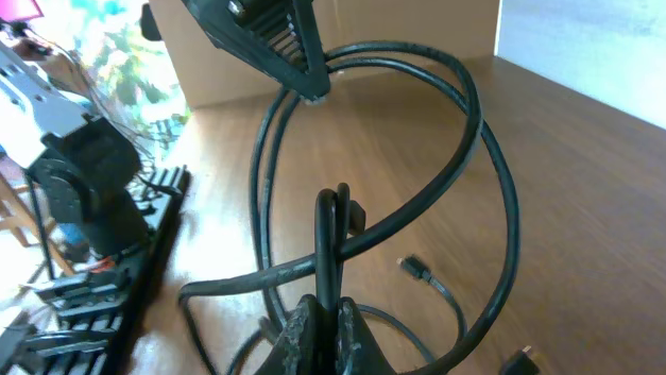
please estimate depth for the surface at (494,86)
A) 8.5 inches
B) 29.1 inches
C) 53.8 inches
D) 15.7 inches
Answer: B) 29.1 inches
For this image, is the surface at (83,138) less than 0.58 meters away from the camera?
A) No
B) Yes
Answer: B) Yes
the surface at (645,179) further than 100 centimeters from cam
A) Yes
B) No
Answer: B) No
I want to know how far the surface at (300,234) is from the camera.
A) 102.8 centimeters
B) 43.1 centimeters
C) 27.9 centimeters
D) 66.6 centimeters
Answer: B) 43.1 centimeters
